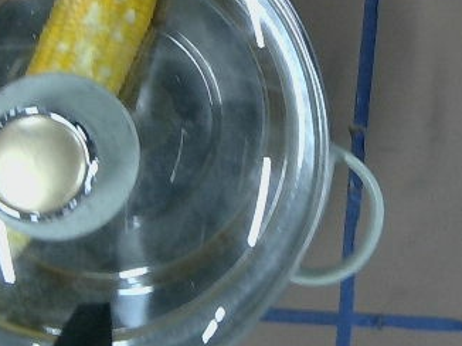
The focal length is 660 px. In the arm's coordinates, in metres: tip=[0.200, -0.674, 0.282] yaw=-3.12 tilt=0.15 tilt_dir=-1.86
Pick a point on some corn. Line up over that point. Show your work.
Corn: at (101, 17)
Spot straight below the gripper: (272, 209)
Gap right in the picture ≈ -0.085 m
Gap up in the picture ≈ 0.099 m
Picture right, in the arm's axes = (cos(yaw), sin(yaw)) = (cos(-3.12), sin(-3.12)) = (-1.000, -0.022)
Picture up, in the arm's axes = (-sin(yaw), cos(yaw)) = (0.022, -1.000)
Move = gap right × picture right + gap up × picture up = -0.085 × (-1.000, -0.022) + 0.099 × (0.022, -1.000) = (0.087, -0.097) m
Goal = tip + move = (0.200, -0.674) + (0.087, -0.097) = (0.287, -0.771) m
Length of the move = √(0.087² + (-0.097)²) = 0.130 m
Lined up before the move (within 0.02 m)? 0.130 ≥ 0.02, so no
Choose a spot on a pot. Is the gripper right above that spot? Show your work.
Pot: at (65, 104)
Spot straight below the gripper: (272, 209)
Gap right in the picture ≈ -0.082 m
Gap up in the picture ≈ 0.054 m
Picture right, in the arm's axes = (cos(yaw), sin(yaw)) = (cos(-3.12), sin(-3.12)) = (-1.000, -0.022)
Picture up, in the arm's axes = (-sin(yaw), cos(yaw)) = (0.022, -1.000)
Move = gap right × picture right + gap up × picture up = -0.082 × (-1.000, -0.022) + 0.054 × (0.022, -1.000) = (0.083, -0.052) m
Goal = tip + move = (0.200, -0.674) + (0.083, -0.052) = (0.283, -0.726) m
Length of the move = √(0.083² + (-0.052)²) = 0.098 m
Lined up (within 0.02 m)? 0.098 ≥ 0.02, so no
